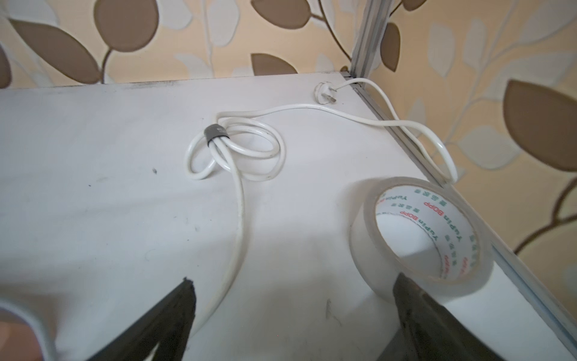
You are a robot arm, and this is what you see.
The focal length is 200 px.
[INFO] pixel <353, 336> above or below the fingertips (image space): Below.
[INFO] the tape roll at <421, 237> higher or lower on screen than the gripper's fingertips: Higher.
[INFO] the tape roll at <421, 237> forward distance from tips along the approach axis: 9.4 centimetres.
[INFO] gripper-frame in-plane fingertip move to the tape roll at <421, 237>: Right: 12.6 centimetres, then down: 5.2 centimetres.
